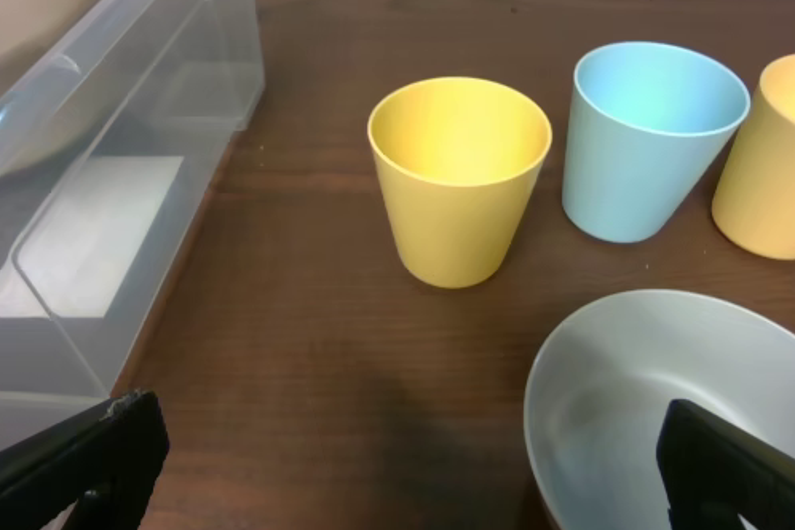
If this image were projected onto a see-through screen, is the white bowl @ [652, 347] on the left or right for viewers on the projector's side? Right.
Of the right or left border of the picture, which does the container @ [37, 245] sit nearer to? Left.
